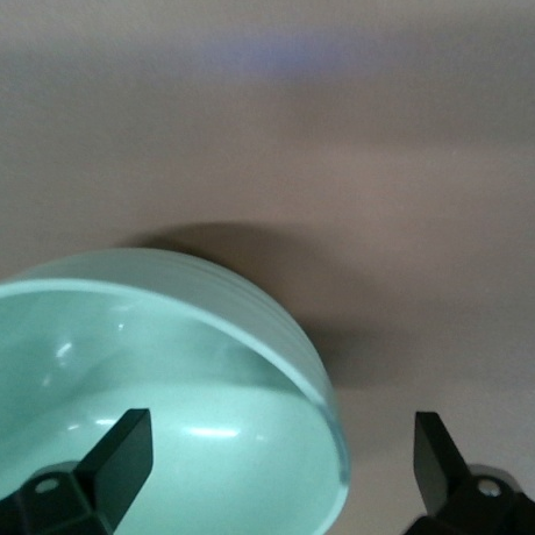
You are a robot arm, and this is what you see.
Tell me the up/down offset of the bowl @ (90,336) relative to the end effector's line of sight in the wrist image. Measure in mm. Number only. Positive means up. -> +27
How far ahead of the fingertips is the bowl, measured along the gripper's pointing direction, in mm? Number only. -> 15
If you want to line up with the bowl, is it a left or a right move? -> left
